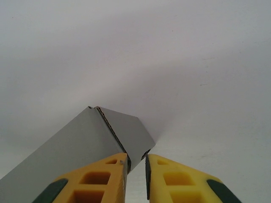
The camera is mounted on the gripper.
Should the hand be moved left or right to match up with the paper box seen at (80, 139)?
left
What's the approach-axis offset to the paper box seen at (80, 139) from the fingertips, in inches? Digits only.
1
